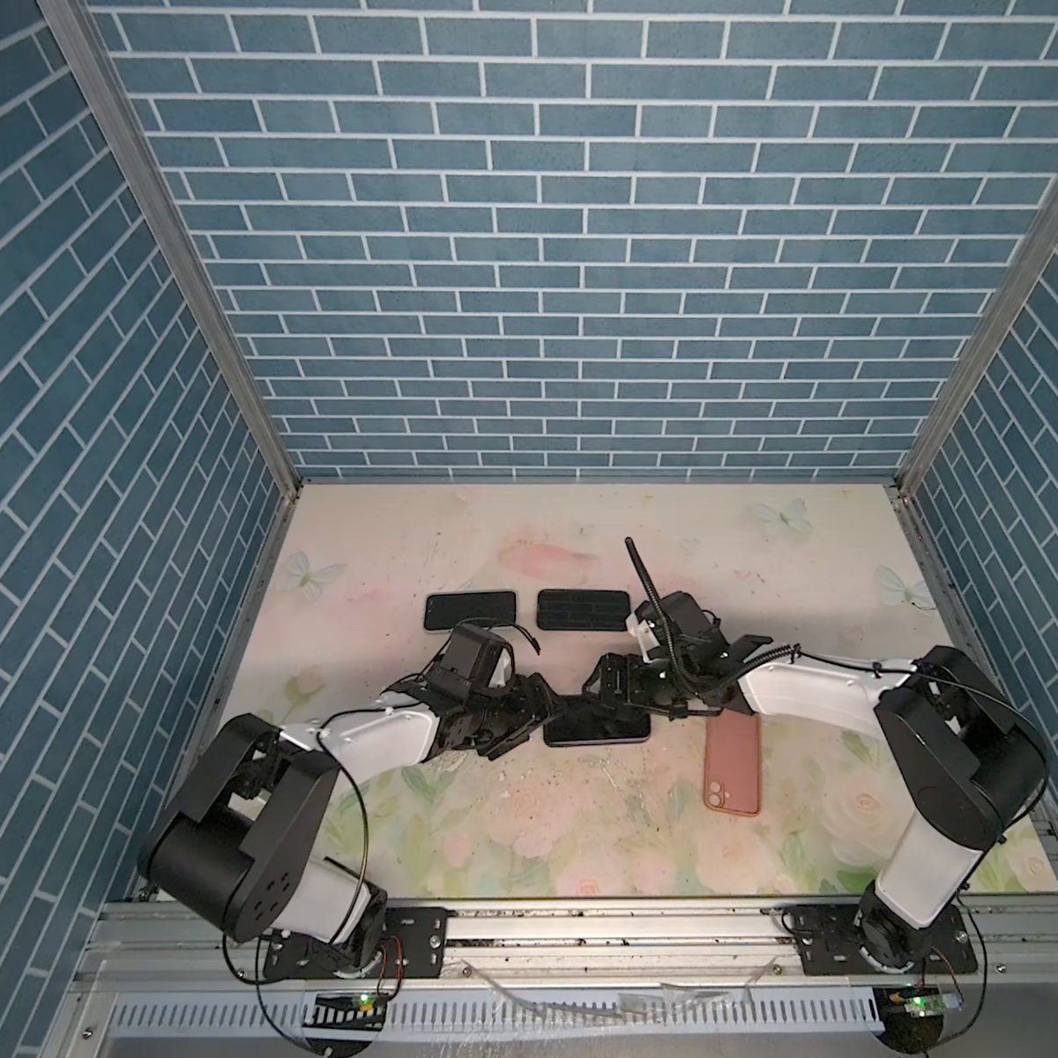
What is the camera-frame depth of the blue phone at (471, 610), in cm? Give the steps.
Physical size: about 15.5 cm
Edges: (423, 610), (519, 610)
Size in the image = 519 - 423 = 96 px
Focal length: about 650 px
Depth = focal length * physical size / size in the image = 650 * 15.5 / 96 = 104.9 cm
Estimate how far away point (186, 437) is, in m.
0.94
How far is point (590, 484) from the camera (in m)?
1.25
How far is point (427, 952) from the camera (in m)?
0.74
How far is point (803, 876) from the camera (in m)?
0.81
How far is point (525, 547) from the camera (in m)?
1.14
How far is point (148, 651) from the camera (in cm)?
85.8
